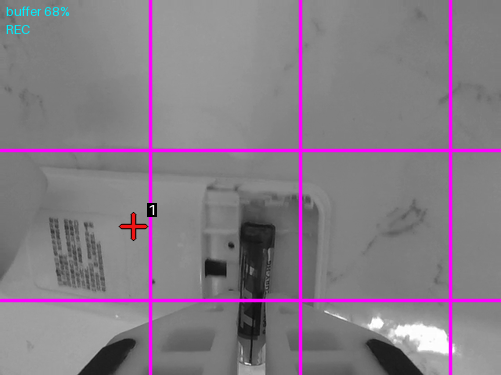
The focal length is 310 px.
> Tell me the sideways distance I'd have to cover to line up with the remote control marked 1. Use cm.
3.8 centimeters left
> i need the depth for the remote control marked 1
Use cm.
9.7 centimeters
